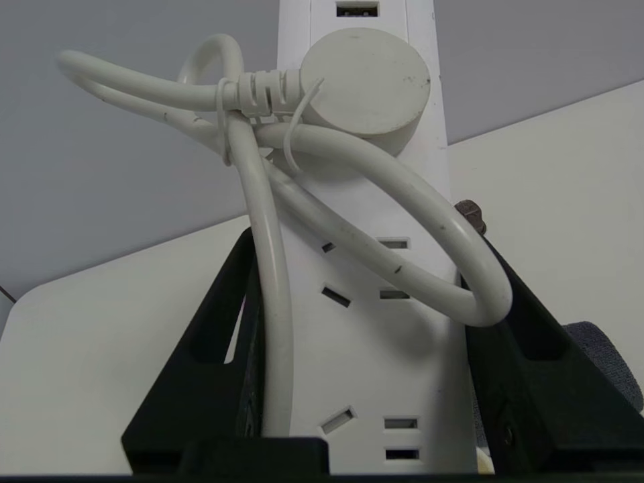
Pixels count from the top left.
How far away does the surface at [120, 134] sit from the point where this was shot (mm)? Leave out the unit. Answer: 393
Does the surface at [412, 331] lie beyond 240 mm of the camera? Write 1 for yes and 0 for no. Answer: 0
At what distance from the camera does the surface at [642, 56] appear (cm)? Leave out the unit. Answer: 51.4
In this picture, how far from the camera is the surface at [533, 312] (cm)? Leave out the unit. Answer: 9.5
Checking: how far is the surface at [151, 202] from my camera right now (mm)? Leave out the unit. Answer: 448
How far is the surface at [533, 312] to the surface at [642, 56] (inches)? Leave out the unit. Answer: 23.1
